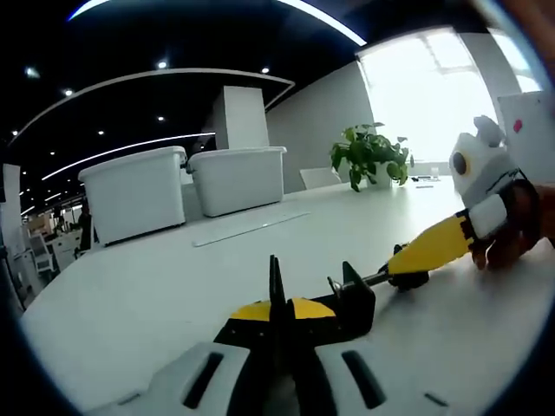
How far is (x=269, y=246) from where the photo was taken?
286 mm

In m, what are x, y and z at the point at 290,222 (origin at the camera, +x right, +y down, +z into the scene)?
(0.019, 0.026, 0.426)

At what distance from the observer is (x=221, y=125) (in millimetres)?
2788

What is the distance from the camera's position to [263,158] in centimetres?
71.2

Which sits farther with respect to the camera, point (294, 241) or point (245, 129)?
point (245, 129)

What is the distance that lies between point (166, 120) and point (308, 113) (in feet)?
10.643

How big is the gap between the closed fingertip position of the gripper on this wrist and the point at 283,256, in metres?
0.119

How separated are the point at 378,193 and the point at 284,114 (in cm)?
369.5

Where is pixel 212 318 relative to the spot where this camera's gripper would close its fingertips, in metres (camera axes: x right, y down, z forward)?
(-0.056, 0.039, 0.002)

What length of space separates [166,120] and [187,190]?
4124mm

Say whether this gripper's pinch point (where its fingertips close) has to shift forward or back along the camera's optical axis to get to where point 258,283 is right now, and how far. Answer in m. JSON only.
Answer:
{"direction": "forward", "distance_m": 0.054}

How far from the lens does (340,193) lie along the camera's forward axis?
2.646ft

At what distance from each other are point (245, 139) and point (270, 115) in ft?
5.842

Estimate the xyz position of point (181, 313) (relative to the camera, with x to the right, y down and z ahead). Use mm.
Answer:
(-94, 95, 131)

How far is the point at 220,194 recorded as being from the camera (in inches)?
25.90

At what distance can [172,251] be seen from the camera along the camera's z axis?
1.037ft

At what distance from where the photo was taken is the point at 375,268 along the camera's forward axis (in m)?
0.166

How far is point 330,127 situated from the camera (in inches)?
108.78

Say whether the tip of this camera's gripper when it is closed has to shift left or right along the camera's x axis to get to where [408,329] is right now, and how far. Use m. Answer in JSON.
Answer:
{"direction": "right", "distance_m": 0.084}

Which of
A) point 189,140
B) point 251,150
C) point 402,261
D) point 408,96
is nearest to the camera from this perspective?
point 402,261

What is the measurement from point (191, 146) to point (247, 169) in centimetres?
516.3

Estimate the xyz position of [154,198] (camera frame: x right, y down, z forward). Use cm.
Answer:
(-42.7, -4.0, 50.3)

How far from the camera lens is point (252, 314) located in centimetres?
7.9

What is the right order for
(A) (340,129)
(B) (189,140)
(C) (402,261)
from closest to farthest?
(C) (402,261) → (A) (340,129) → (B) (189,140)

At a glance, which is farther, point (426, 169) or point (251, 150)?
point (426, 169)

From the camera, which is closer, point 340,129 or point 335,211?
point 335,211

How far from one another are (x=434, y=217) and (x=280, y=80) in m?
3.524
